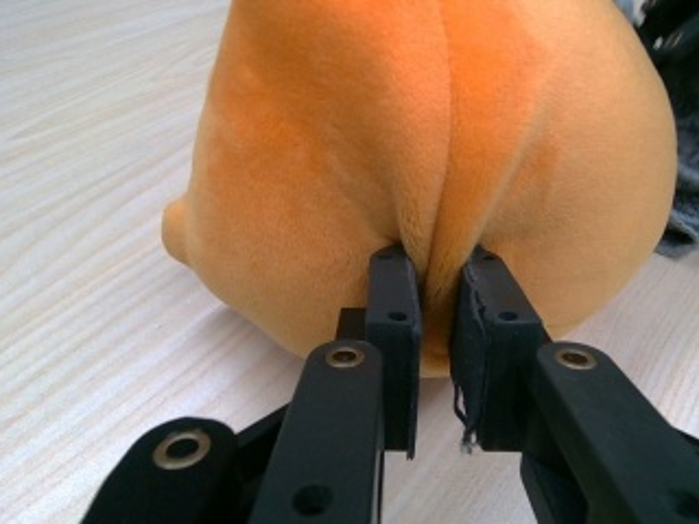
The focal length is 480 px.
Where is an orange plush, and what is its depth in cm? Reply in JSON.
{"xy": [444, 125], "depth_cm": 10.2}
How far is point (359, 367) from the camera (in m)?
0.068
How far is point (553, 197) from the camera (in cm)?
10.7
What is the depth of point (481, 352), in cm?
7.7
